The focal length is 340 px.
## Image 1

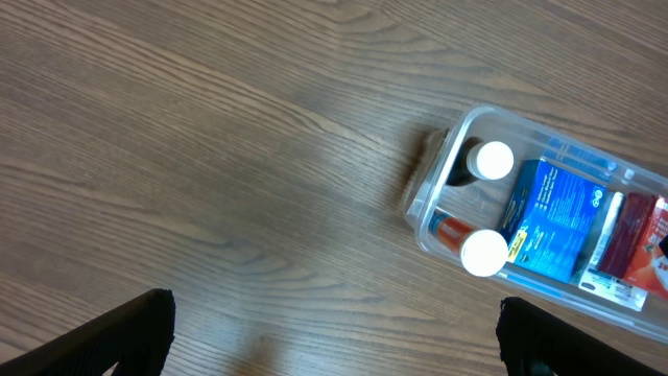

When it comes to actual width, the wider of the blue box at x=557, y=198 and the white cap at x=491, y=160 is the blue box.
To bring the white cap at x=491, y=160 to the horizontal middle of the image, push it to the left.
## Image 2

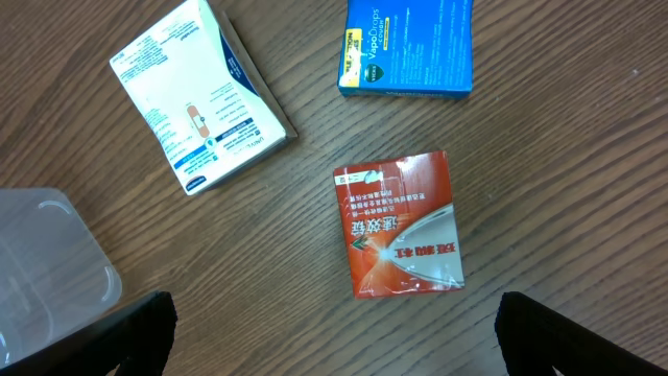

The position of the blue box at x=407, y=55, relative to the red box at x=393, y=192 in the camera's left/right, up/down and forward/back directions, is 0.7 cm to the right, 8.3 cm up and 0.8 cm back.
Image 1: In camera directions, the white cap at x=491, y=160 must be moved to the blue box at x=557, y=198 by 11.2 cm to the right, 3.2 cm down and 9.0 cm forward.
